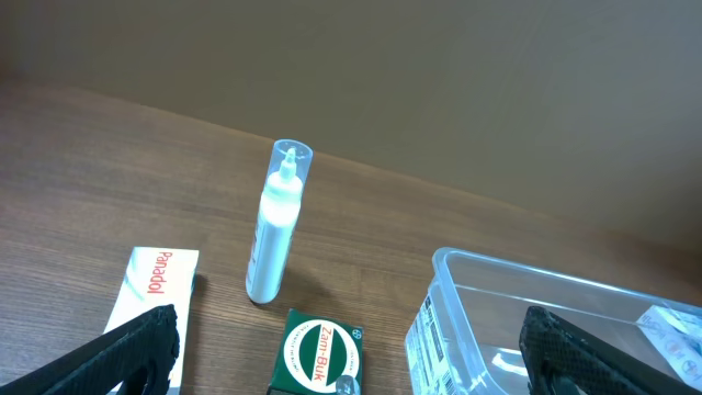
what depth is the green Zam-Buk box at
I need it in centimeters. Just the number.
=> 25.2
is the bottle over 1.6 centimeters wide
=> yes
